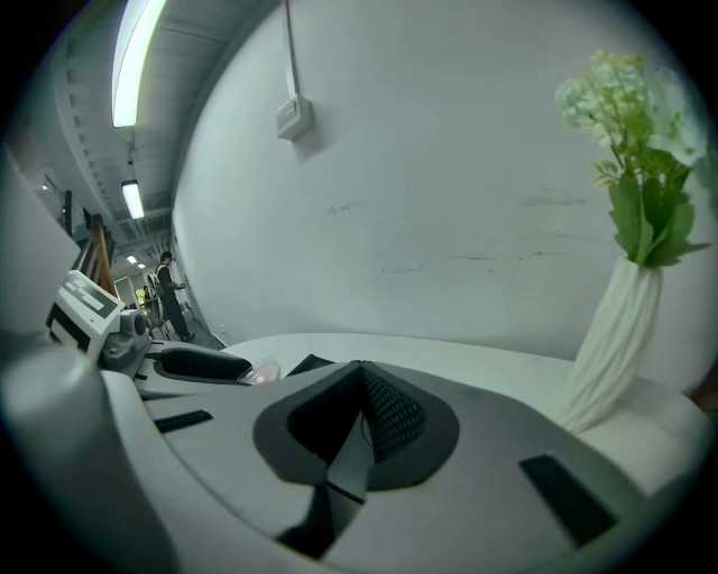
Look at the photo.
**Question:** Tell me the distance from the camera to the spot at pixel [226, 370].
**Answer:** 142 millimetres

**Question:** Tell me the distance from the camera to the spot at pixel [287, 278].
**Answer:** 545 millimetres

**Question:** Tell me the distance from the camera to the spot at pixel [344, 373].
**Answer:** 91 millimetres

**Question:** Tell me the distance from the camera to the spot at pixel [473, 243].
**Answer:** 255 millimetres

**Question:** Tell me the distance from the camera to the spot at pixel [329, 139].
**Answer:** 306 millimetres

